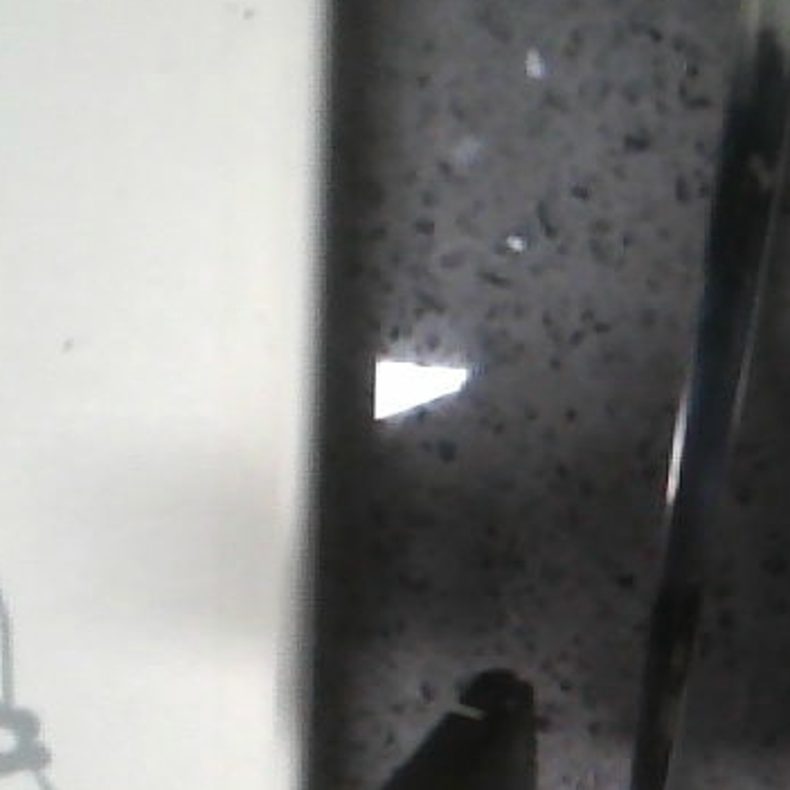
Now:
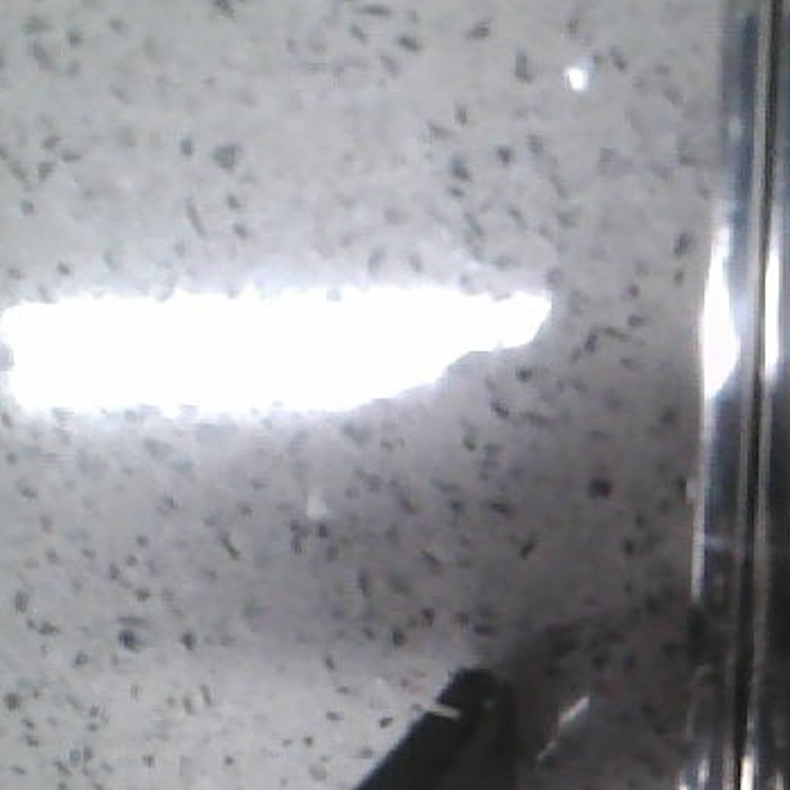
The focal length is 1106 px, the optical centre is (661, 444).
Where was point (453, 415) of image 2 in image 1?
out of view
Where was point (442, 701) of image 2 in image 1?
on the gripper
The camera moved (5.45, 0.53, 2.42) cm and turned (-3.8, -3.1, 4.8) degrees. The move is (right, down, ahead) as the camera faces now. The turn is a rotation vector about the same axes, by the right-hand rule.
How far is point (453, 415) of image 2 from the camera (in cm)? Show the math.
Match in image 1: out of view, so can't triangulate
Depth ≈ 11.5 cm
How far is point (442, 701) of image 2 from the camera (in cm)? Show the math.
Match in image 1: it moves with the camera, so can't triangulate
Depth ≈ 10.3 cm
